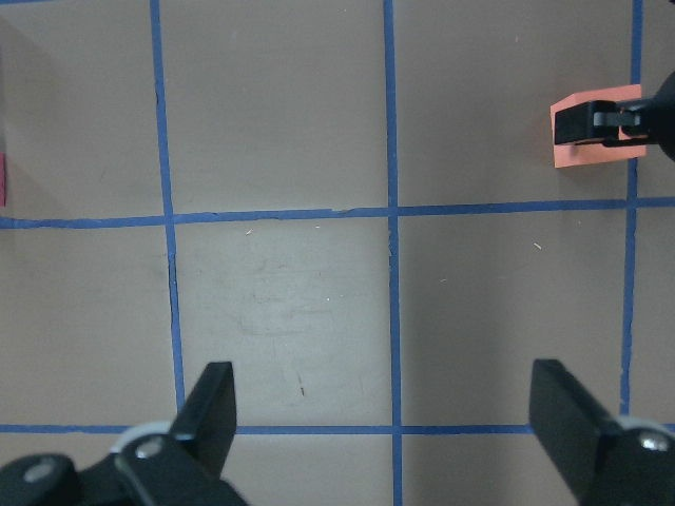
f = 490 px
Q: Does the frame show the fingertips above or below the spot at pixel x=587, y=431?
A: above
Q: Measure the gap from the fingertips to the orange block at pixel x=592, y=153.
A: 36.5 centimetres
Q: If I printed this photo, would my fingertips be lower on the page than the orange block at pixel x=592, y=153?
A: yes
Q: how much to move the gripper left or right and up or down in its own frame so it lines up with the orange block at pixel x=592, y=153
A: right: 19.8 centimetres and up: 6.6 centimetres
